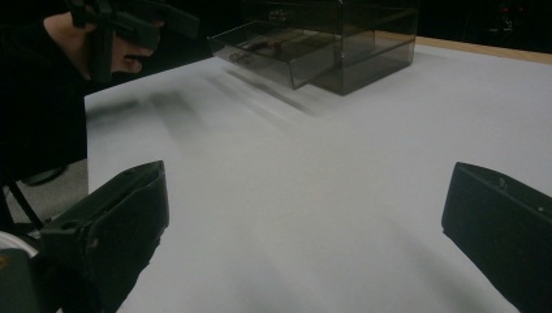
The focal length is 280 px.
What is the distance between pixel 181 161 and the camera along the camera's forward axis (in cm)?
28.7

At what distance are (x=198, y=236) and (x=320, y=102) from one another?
21.5 cm

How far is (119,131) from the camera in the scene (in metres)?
0.364

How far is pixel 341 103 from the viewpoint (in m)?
0.330

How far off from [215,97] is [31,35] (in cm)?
21.2

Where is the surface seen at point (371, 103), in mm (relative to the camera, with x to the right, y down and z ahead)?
(110, -61, 321)

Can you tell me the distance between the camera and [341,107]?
32.2cm

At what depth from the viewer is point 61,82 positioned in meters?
0.341

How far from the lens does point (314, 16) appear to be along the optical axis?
326 millimetres

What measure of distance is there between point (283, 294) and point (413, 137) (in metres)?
0.183

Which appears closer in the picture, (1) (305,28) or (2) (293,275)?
(2) (293,275)

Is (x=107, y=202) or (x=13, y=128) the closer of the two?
(x=107, y=202)

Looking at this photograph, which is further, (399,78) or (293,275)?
(399,78)

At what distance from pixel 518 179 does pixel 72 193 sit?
4.972 feet

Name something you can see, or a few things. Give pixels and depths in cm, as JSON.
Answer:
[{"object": "box", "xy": [337, 42], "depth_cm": 31.4}]

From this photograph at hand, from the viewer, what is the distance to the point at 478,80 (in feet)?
1.068

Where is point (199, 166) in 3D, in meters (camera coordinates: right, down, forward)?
(-0.073, 0.009, 0.274)

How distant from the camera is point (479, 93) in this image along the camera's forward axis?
0.987 feet
